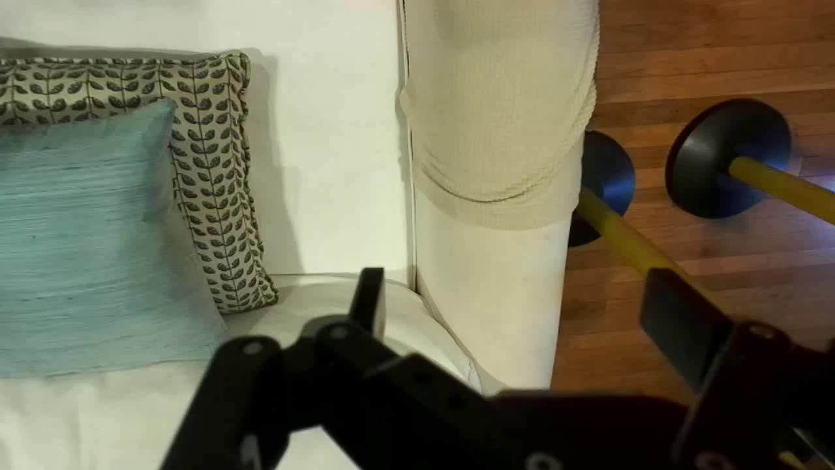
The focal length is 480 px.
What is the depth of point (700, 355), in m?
0.13
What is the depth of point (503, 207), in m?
0.69
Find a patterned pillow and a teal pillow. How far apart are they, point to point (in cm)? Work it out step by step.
Patterned pillow: at (56, 90), depth ≈ 61.2 cm
Teal pillow: at (108, 309), depth ≈ 58.9 cm
Offset across the image ≈ 28.7 cm
Depth offset = 61.2 - 58.9 = 2.3 cm
Distance = sqrt(offset across the image^2 + depth offset^2) = sqrt(28.7^2 + 2.3^2) = 28.8 cm
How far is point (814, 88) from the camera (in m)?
1.39
